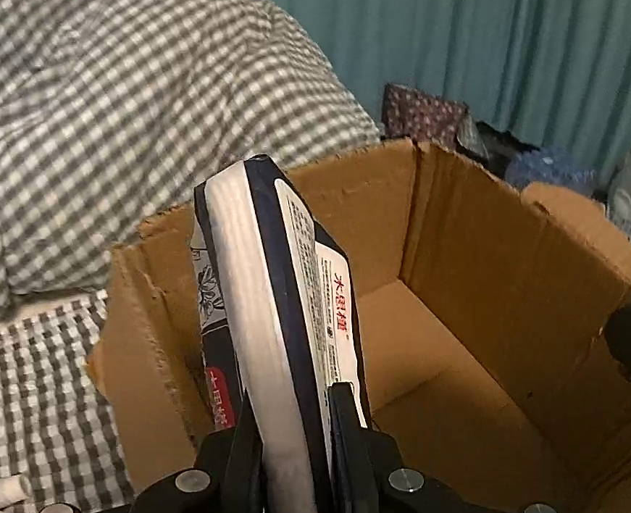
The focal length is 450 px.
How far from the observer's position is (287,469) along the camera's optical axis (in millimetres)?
87

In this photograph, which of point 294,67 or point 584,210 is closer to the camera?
point 584,210

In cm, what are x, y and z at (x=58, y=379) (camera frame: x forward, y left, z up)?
(33.0, 22.2, -10.4)

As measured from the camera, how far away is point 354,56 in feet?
5.306

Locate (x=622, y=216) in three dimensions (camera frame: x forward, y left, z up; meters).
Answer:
(1.315, -1.095, 0.159)

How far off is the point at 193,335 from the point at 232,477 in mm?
251

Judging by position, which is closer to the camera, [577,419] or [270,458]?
[270,458]

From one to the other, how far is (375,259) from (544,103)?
1982 millimetres

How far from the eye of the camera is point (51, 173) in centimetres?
32.4

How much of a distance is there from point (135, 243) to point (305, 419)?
0.195 m

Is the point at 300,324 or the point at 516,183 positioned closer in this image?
the point at 300,324

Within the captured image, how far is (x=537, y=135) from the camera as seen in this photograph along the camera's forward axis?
1.997 meters

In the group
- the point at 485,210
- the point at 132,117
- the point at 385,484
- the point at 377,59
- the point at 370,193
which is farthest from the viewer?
the point at 377,59

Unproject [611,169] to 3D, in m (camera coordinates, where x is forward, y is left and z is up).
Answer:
(1.632, -1.304, 0.402)

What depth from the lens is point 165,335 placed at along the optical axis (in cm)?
23.8

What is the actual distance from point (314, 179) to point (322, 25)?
1.387 metres

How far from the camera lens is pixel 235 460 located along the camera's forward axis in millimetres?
81

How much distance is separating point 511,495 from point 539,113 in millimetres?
2105

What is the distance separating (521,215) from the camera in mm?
272

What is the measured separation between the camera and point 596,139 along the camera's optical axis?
1.680 metres

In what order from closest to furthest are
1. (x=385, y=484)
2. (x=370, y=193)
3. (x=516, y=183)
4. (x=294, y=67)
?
(x=385, y=484) → (x=370, y=193) → (x=294, y=67) → (x=516, y=183)

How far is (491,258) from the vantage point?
0.308 meters

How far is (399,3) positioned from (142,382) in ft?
5.765
